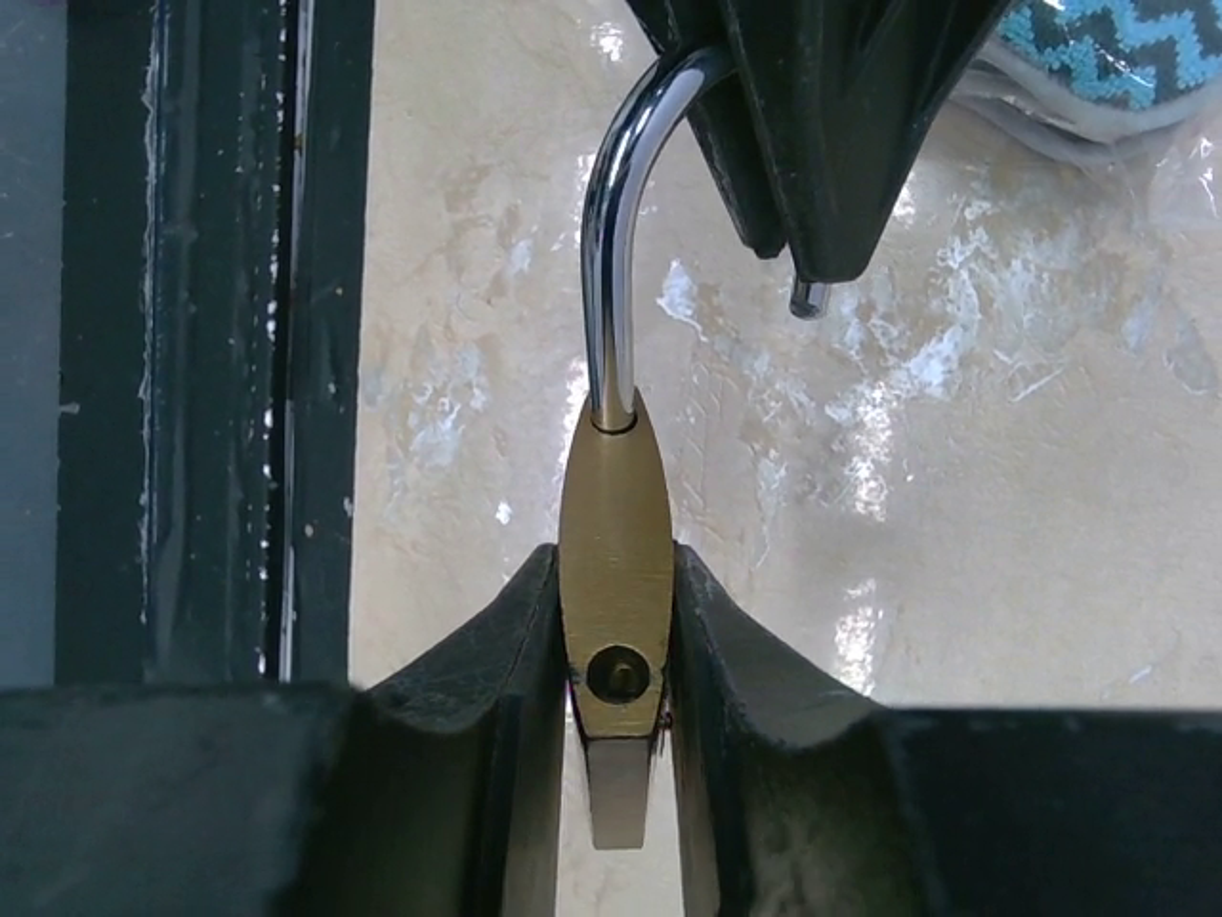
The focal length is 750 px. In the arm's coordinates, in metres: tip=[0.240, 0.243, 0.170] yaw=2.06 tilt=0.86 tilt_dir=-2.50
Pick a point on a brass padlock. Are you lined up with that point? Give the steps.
Brass padlock: at (617, 545)
Going straight down, the gripper lands at: (619, 560)
Offset right in the picture ≈ 0.005 m
Offset up in the picture ≈ 0.007 m
Picture right, in the arm's axes = (cos(yaw), sin(yaw)) = (cos(2.06), sin(2.06)) = (-0.470, 0.883)
Picture up, in the arm's axes = (-sin(yaw), cos(yaw)) = (-0.883, -0.470)
Move = offset right * picture right + offset up * picture up = 0.005 * (-0.470, 0.883) + 0.007 * (-0.883, -0.470) = (-0.009, 0.001) m
New position = tip + move = (0.240, 0.243) + (-0.009, 0.001) = (0.231, 0.244) m
Distance to move = sqrt((-0.009)^2 + 0.001^2) = 0.009 m
Lined up (within 0.02 m)? 0.009 < 0.02, so yes
